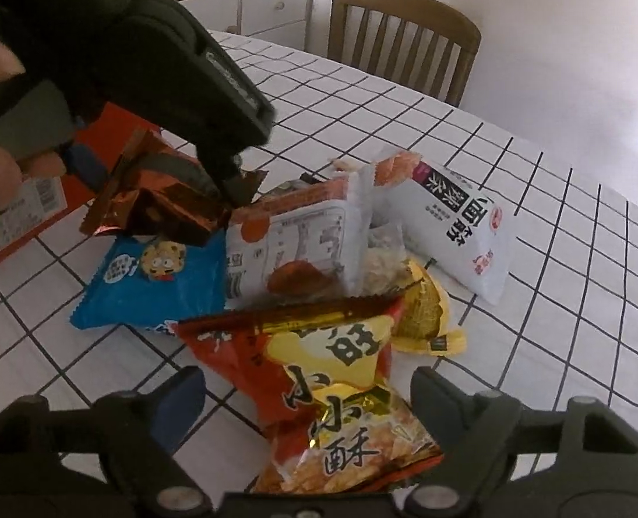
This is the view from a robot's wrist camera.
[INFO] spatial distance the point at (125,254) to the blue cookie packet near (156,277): 29 mm
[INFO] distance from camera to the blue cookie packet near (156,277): 195 mm
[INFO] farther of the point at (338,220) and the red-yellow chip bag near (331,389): the point at (338,220)
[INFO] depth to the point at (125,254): 208 mm
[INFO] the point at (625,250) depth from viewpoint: 319 mm
